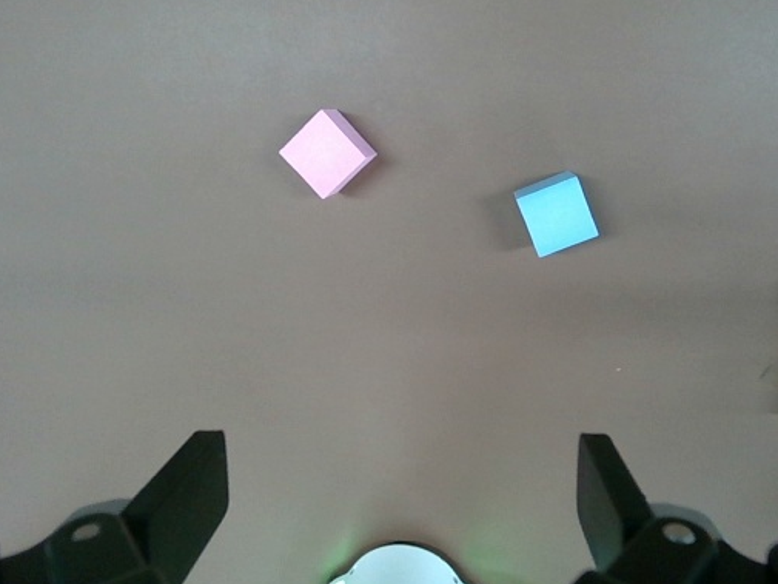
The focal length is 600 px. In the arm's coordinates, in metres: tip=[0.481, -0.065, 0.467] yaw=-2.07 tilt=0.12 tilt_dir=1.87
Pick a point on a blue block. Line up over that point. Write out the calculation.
Blue block: at (552, 205)
Where the gripper would land: (466, 223)
Offset right in the image ≈ 0.082 m
Offset up in the image ≈ 0.024 m
Image right, in the arm's axes = (cos(yaw), sin(yaw)) = (cos(-2.07), sin(-2.07)) = (-0.479, -0.878)
Image up, in the arm's axes = (-sin(yaw), cos(yaw)) = (0.878, -0.479)
Move = offset right × image right + offset up × image up = 0.082 × (-0.479, -0.878) + 0.024 × (0.878, -0.479) = (-0.018, -0.083) m
Goal = tip + move = (0.481, -0.065) + (-0.018, -0.083) = (0.463, -0.148) m
Length of the move = √((-0.018)² + (-0.083)²) = 0.085 m
Lined up before moving (within 0.02 m)? 0.085 ≥ 0.02, so no
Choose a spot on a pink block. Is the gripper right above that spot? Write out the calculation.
Pink block: at (327, 151)
Where the gripper would land: (466, 223)
Offset right in the image ≈ -0.128 m
Offset up in the image ≈ 0.078 m
Image right, in the arm's axes = (cos(yaw), sin(yaw)) = (cos(-2.07), sin(-2.07)) = (-0.479, -0.878)
Image up, in the arm's axes = (-sin(yaw), cos(yaw)) = (0.878, -0.479)
Move = offset right × image right + offset up × image up = -0.128 × (-0.479, -0.878) + 0.078 × (0.878, -0.479) = (0.130, 0.075) m
Goal = tip + move = (0.481, -0.065) + (0.130, 0.075) = (0.611, 0.010) m
Length of the move = √(0.130² + 0.075²) = 0.150 m
Lined up (within 0.02 m)? 0.150 ≥ 0.02, so no
